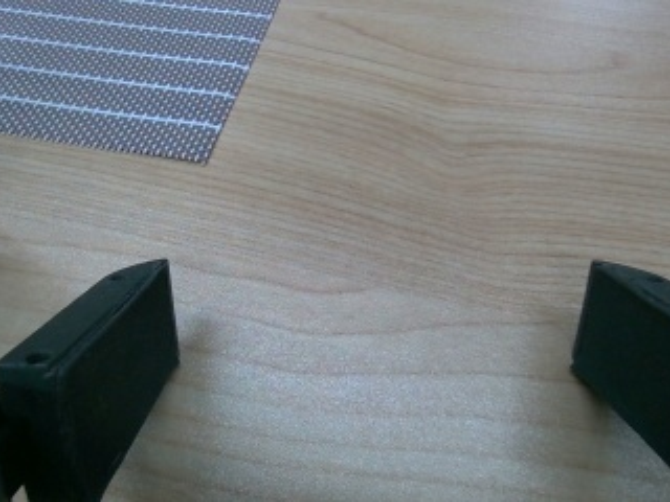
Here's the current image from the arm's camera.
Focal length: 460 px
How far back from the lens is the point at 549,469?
~9.1 centimeters
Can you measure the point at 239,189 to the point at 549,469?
~9.6 centimeters
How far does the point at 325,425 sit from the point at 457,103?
~9.7 centimeters
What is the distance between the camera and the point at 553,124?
~13.1 centimeters
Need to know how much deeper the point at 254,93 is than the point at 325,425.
~4.2 centimeters
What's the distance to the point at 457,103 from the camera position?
~13.4 centimeters
